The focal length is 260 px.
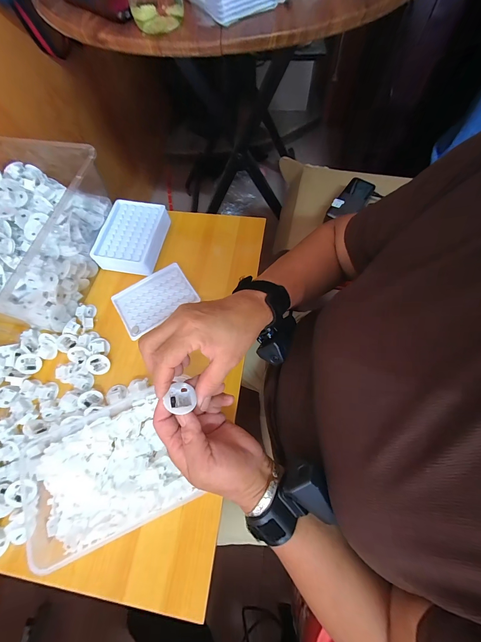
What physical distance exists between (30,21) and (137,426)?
88.1 cm

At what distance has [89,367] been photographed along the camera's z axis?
404 millimetres

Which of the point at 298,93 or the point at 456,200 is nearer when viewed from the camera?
the point at 456,200

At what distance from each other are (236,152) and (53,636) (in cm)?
128.9

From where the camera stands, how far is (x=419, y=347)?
196mm

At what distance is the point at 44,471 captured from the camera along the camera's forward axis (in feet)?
1.11

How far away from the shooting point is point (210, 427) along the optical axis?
0.953 feet

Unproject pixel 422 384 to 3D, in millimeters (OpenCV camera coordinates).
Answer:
(131, 46, 189)

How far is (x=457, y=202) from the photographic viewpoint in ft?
0.64

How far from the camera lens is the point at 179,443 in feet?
0.84

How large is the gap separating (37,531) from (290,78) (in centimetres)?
161.7

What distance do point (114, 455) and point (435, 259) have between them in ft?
1.38

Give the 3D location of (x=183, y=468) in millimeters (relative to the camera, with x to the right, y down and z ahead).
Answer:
(-55, 140, 250)

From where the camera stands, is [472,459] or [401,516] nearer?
[472,459]

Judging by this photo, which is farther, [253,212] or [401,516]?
[253,212]

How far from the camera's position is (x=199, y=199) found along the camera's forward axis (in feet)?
4.05

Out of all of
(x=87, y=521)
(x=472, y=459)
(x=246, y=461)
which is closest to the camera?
(x=472, y=459)

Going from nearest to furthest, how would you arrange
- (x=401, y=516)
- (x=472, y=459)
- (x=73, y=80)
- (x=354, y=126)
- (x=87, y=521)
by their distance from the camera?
1. (x=472, y=459)
2. (x=401, y=516)
3. (x=87, y=521)
4. (x=73, y=80)
5. (x=354, y=126)

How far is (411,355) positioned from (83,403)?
414 mm

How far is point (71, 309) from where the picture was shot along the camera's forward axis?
445 mm

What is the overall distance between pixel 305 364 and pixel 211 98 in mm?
1215

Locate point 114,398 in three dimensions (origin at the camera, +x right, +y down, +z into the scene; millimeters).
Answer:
(-185, 113, 385)

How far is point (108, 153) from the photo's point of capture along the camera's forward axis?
958mm
